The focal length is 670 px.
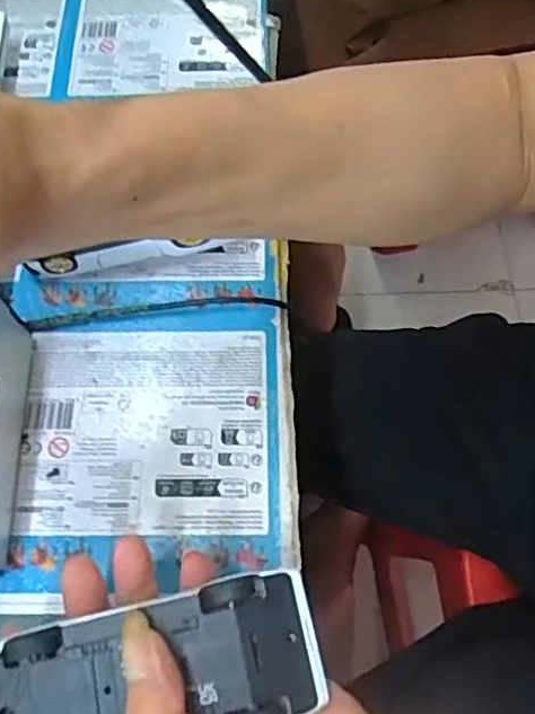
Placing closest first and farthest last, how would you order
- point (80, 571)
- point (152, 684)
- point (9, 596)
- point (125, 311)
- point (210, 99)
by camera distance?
point (210, 99)
point (152, 684)
point (80, 571)
point (9, 596)
point (125, 311)

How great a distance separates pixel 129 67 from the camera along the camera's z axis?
44.4 cm

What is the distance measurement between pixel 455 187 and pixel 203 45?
25.4 cm

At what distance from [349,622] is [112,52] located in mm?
647

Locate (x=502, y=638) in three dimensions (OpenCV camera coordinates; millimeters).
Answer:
(171, 203, 522)

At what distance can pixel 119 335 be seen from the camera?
0.38 metres

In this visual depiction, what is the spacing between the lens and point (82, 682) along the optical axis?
260 mm

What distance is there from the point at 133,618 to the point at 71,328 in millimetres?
175

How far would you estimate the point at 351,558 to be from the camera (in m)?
0.81

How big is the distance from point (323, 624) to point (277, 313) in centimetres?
52.1

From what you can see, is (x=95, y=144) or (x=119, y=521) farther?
(x=119, y=521)

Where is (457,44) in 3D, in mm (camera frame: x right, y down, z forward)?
(205, -339, 693)

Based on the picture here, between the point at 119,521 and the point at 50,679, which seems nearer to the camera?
the point at 50,679

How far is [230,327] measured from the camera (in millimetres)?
384

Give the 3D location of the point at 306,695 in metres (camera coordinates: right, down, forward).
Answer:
(0.014, 0.127, 0.270)

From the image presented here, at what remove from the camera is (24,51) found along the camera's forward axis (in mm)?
451

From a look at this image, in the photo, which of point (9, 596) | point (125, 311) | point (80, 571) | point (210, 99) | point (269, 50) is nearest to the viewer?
point (210, 99)

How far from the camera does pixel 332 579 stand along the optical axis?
805 millimetres

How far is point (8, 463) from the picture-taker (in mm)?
348

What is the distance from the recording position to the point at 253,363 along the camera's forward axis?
374mm

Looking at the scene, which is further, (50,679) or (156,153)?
(50,679)

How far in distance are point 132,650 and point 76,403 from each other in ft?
0.49

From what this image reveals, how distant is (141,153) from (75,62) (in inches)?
12.32
